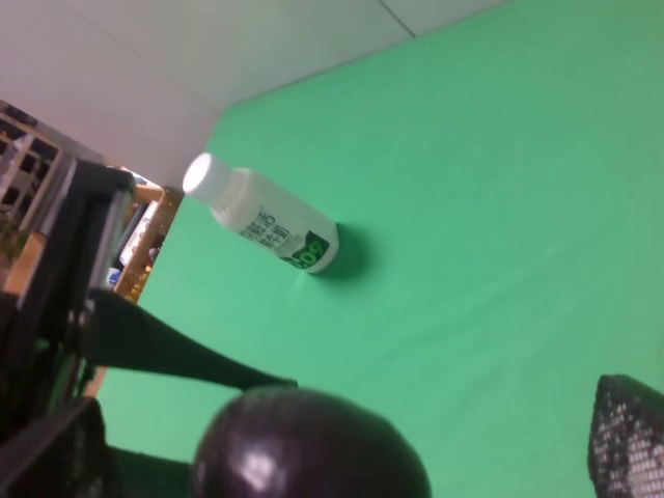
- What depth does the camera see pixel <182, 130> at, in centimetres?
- Somewhere near 102.8 centimetres.
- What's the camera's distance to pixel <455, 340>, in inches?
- I'd estimate 16.9 inches.
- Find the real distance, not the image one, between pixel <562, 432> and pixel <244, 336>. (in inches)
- Just about 13.0 inches.
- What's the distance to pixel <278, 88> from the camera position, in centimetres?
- It's roughly 82.1 centimetres from the lens.
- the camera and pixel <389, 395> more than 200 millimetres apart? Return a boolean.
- true
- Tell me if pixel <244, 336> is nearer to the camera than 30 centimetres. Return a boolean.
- false
